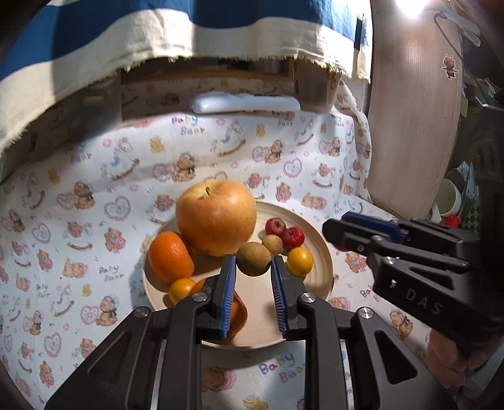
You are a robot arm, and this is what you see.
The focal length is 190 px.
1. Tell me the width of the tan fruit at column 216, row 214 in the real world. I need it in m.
0.078 m.
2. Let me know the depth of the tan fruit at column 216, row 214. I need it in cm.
16.5 cm.
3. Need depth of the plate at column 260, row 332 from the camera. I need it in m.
0.136 m.
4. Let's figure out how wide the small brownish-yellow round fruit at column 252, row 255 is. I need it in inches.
0.9 in.
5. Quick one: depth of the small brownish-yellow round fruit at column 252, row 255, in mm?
117 mm.
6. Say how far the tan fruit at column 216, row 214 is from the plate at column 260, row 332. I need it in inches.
4.2 in.
